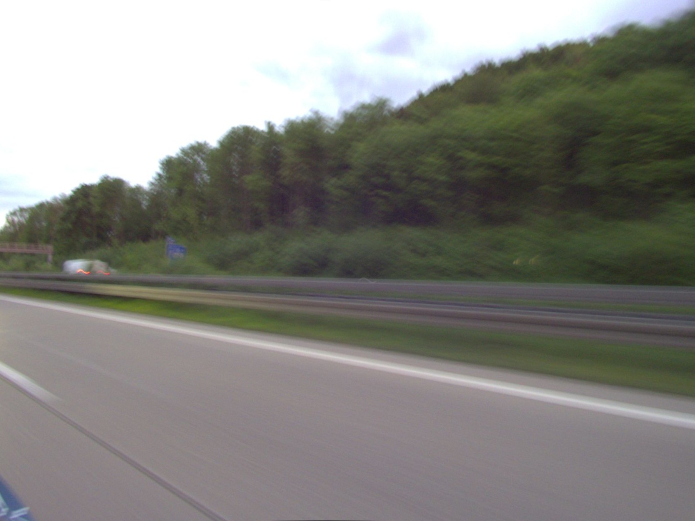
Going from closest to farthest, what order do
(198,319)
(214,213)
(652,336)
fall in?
(652,336) → (198,319) → (214,213)

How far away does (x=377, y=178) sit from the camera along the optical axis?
4592cm

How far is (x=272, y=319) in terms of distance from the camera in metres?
10.5

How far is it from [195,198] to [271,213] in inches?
855

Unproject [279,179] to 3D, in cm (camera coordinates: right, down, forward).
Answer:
(-999, -1164, 6347)

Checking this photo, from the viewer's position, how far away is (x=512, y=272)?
31.7 metres

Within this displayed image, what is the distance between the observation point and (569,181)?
37743 mm

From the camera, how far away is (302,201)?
5496 cm

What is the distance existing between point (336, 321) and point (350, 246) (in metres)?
30.3

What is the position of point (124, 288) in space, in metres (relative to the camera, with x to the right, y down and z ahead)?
(-7.94, 0.95, 15.10)

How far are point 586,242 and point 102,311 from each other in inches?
1127

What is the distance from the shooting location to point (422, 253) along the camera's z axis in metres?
38.4

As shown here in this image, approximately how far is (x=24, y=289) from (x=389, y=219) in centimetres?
3285

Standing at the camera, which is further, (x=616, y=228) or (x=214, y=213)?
(x=214, y=213)

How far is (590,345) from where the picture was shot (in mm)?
6861

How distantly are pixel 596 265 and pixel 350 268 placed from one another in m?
19.4

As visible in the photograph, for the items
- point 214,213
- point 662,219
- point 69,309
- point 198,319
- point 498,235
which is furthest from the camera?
point 214,213

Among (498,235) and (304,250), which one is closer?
(498,235)

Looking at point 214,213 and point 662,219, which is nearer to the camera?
point 662,219

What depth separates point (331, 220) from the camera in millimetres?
50333

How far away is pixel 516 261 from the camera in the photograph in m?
31.8

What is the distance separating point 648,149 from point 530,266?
10.7 meters

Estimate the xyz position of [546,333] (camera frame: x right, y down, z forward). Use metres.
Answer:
(2.83, 1.02, 6.34)
